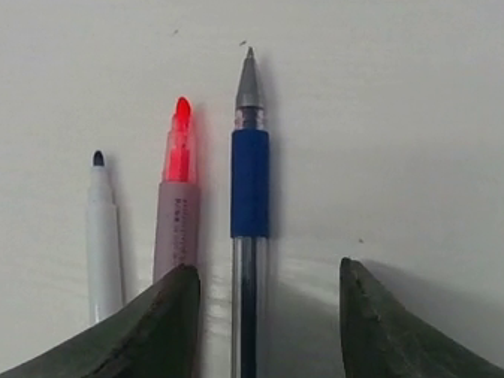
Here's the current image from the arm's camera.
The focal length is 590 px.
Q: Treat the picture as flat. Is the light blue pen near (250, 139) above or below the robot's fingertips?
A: above
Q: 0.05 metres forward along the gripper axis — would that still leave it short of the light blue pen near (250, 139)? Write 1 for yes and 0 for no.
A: 0
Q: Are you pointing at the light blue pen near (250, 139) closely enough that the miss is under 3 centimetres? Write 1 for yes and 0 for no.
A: 1
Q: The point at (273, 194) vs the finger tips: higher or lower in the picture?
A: higher
